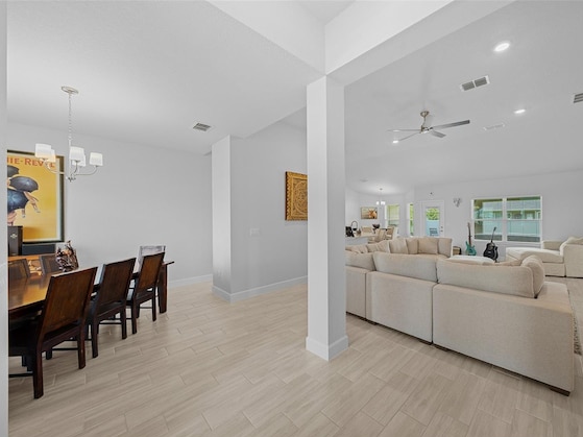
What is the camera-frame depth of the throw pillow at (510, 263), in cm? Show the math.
Edges: (494, 263), (522, 262)
Actual size across the view ≈ 26.5 cm
Size in pixels = √((522 − 494)² + (263 − 262)²) = 28 px
Focal length ≈ 250 px
Distance = focal length × actual size / size in pixels = 250 × 26.5 / 28 = 236.6 cm
